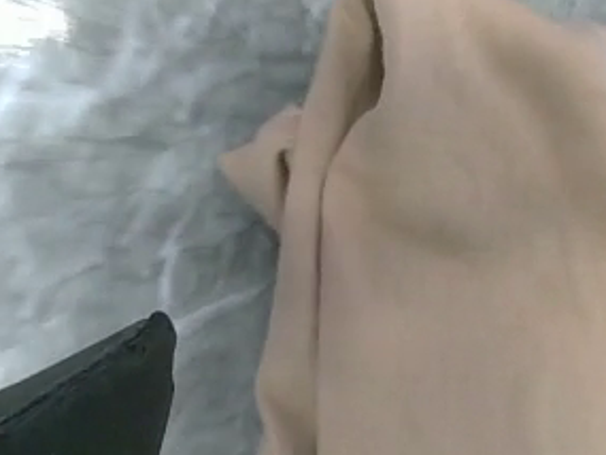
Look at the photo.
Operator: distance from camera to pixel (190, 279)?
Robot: Close to 23.7cm.
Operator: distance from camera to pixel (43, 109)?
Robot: Close to 22.1cm.
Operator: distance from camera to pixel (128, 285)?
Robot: Close to 23.4cm.
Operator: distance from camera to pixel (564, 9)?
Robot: Close to 24.7cm.
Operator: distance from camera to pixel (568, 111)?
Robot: Close to 21.0cm.
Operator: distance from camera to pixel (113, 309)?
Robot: Close to 23.4cm.
